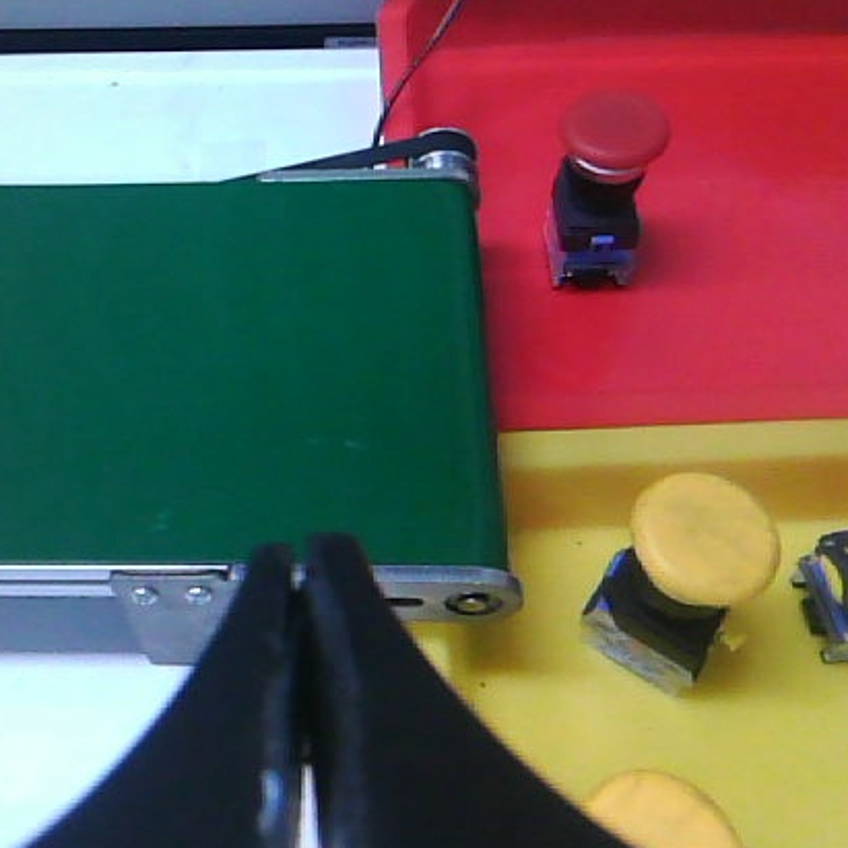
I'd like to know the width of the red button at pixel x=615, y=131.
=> Maybe 37mm.
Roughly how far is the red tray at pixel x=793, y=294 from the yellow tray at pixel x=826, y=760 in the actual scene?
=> Around 178mm, point to point.
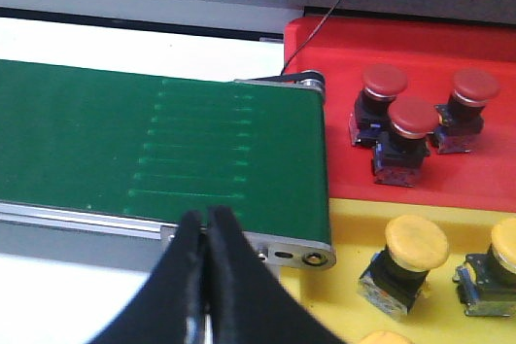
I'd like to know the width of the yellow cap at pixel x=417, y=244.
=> Maybe 36mm.
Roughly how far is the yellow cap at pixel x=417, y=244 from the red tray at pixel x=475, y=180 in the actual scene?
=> Around 173mm, point to point.
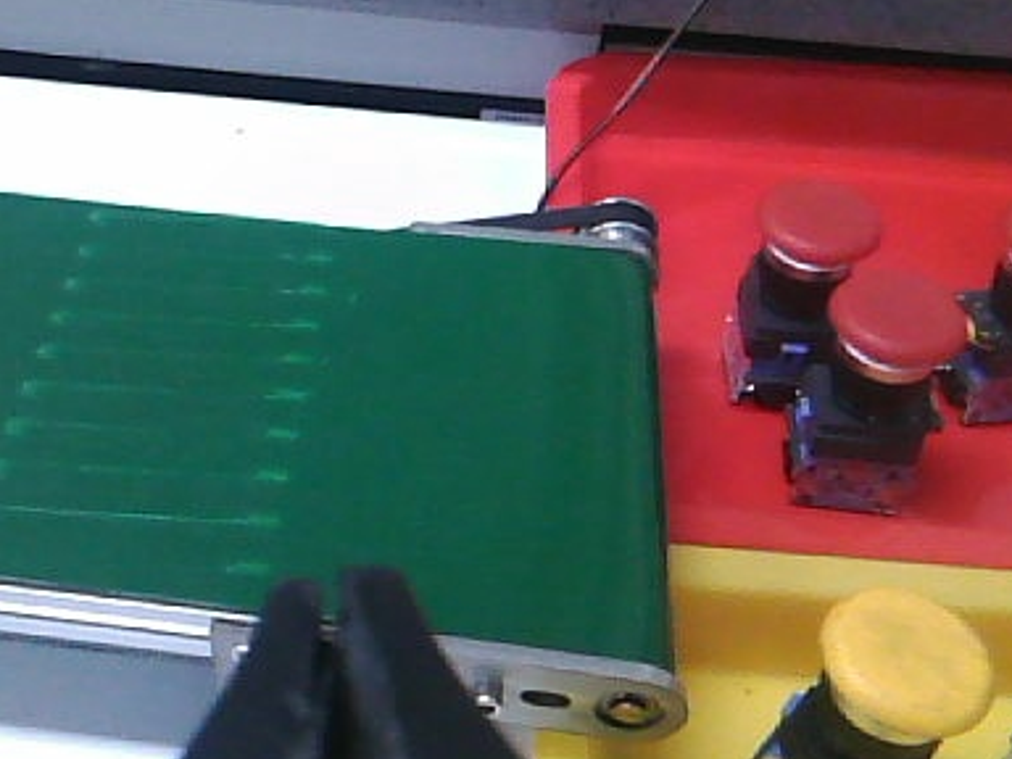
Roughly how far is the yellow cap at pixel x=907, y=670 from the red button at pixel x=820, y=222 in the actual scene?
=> Around 163mm, point to point.
